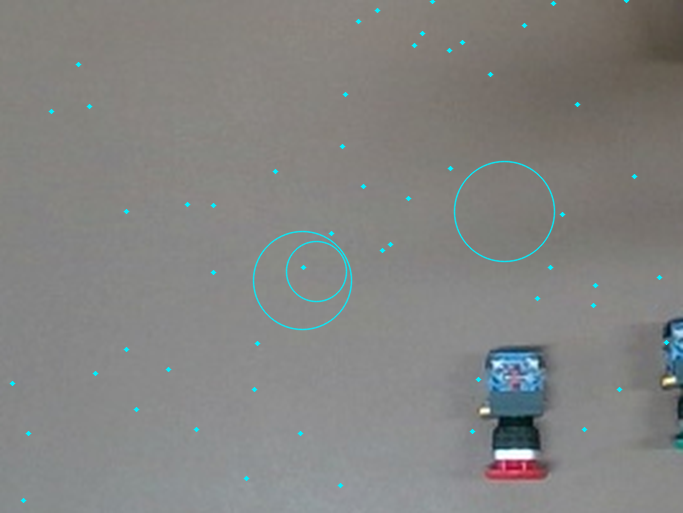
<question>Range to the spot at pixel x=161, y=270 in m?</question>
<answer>0.649</answer>
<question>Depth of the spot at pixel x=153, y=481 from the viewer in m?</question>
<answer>0.626</answer>
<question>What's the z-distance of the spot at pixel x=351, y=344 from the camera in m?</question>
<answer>0.625</answer>
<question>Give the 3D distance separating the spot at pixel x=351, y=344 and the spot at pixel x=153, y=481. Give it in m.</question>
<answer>0.148</answer>
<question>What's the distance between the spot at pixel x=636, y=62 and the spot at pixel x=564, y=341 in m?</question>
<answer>0.192</answer>
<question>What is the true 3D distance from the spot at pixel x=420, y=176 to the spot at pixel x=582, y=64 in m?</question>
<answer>0.131</answer>
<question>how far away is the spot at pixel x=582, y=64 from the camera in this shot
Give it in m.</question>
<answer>0.637</answer>
